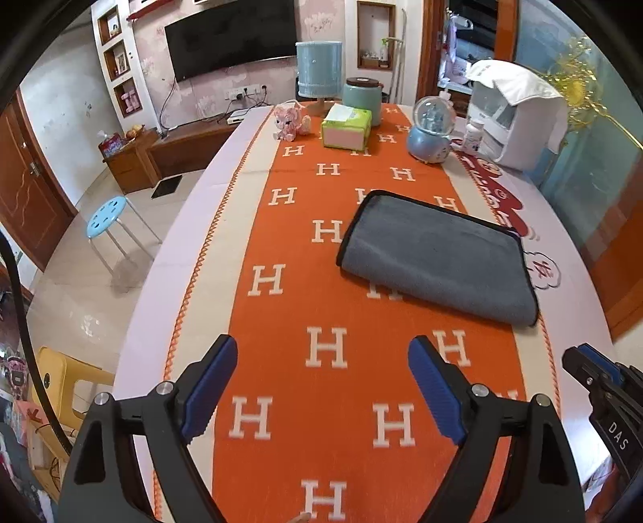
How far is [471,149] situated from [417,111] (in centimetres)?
21.7

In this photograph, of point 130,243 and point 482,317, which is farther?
point 130,243

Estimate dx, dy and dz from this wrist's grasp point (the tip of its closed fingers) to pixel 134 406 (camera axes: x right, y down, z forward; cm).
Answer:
(-6.5, 1.2, -7.2)

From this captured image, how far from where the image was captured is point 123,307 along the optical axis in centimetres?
115.5

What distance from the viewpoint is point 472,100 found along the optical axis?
510mm

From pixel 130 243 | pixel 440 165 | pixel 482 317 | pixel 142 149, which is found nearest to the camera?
pixel 482 317

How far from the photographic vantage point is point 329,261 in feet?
1.095

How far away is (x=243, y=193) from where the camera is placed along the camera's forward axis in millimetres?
433

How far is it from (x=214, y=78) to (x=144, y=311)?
7.250 feet

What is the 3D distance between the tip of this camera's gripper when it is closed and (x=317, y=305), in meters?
0.166

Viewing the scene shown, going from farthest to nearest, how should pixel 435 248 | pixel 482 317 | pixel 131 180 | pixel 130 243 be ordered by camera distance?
pixel 131 180 > pixel 130 243 > pixel 435 248 > pixel 482 317

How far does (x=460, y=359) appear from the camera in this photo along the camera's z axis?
24.4cm

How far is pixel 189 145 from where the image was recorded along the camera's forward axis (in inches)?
66.67

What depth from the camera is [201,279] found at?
326 millimetres

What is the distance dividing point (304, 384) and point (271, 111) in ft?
2.770

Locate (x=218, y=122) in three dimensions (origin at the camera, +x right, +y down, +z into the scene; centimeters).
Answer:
(-86.8, -127.9, 170.1)

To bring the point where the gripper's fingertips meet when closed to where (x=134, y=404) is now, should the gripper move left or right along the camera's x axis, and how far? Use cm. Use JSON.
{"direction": "left", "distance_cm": 6.5}

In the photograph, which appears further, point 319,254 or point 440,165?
point 440,165

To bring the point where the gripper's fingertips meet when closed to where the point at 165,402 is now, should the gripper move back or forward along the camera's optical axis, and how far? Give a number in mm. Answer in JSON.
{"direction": "back", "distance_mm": 67}

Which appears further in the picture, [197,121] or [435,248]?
[197,121]

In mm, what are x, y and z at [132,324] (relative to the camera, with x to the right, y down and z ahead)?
(-278, 76, 284)

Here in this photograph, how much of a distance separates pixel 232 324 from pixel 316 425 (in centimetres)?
15.4

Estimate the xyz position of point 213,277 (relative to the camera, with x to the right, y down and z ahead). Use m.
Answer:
(-0.150, 0.007, 0.326)

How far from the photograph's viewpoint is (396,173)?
17.82 inches

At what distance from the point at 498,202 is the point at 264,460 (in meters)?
0.596

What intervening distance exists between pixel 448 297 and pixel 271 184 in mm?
360

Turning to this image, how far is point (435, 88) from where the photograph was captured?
1114mm
